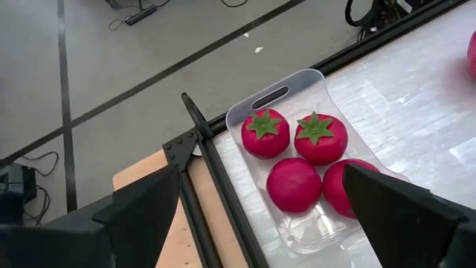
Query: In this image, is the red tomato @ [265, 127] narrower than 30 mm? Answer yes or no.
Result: no
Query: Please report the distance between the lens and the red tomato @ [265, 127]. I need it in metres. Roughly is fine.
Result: 0.31
